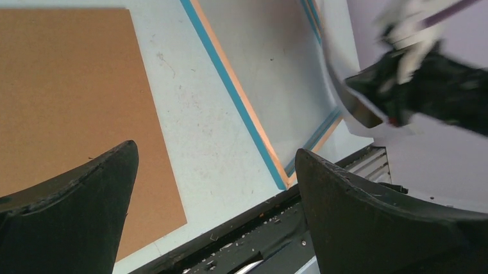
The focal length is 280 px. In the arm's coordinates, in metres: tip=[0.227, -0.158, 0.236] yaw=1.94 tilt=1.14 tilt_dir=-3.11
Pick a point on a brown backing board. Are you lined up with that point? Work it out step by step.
Brown backing board: pixel (49, 101)
Spot straight below the gripper: (103, 159)
Error right in the picture ≈ -0.063 m
Error up in the picture ≈ 0.063 m
Picture right, in the arm's axes = (cos(yaw), sin(yaw)) = (cos(1.94), sin(1.94)) = (-0.361, 0.933)
Picture up, in the arm's axes = (-sin(yaw), cos(yaw)) = (-0.933, -0.361)
Move = error right × picture right + error up × picture up = -0.063 × (-0.361, 0.933) + 0.063 × (-0.933, -0.361) = (-0.036, -0.082) m
Target = tip + move = (0.227, -0.158) + (-0.036, -0.082) = (0.191, -0.240) m
Length of the move = √((-0.036)² + (-0.082)²) = 0.090 m
Lined up (within 0.02 m)? 0.090 ≥ 0.02, so no
